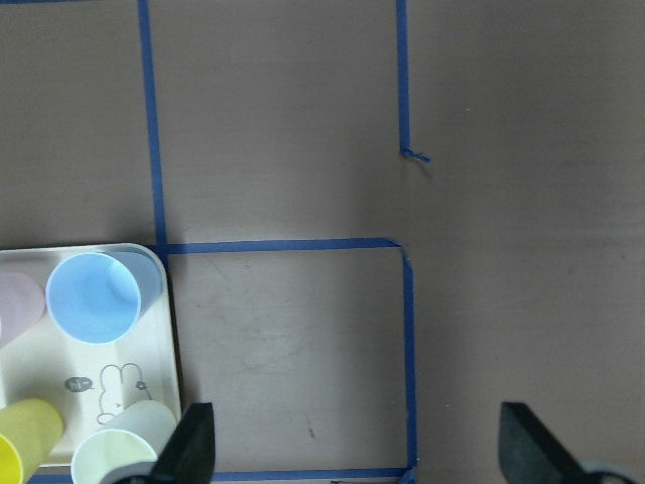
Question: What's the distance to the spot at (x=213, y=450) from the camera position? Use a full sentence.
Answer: The distance between the lens and the spot at (x=213, y=450) is 14.4 cm.

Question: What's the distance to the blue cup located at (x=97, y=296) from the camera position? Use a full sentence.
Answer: The distance between the lens and the blue cup located at (x=97, y=296) is 43.8 cm.

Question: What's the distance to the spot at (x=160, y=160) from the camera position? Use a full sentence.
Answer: The distance between the lens and the spot at (x=160, y=160) is 44.5 cm.

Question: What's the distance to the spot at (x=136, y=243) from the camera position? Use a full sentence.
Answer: The distance between the lens and the spot at (x=136, y=243) is 45.3 cm.

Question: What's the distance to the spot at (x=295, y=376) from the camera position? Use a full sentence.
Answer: The distance between the lens and the spot at (x=295, y=376) is 46.6 cm.

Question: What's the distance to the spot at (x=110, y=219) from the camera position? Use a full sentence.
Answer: The distance between the lens and the spot at (x=110, y=219) is 45.1 cm.

